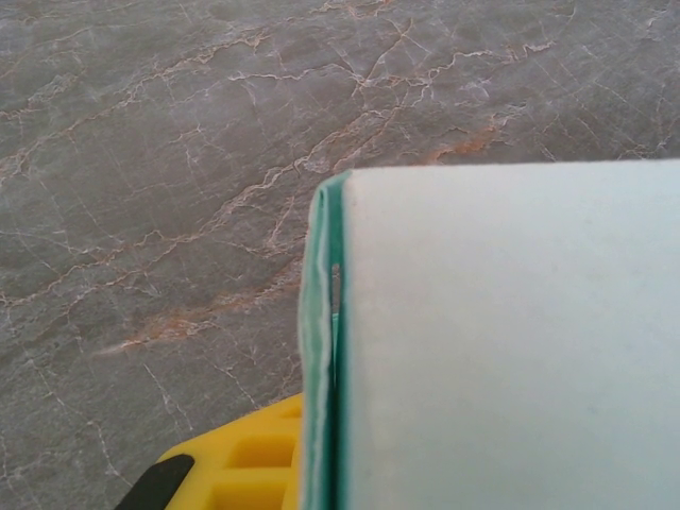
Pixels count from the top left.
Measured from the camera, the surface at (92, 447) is 13 cm away.
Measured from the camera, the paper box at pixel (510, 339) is 4 cm away.
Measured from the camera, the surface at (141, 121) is 17 cm away.
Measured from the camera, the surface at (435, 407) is 3 cm away.
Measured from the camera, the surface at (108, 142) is 17 cm away.
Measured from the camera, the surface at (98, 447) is 13 cm away.
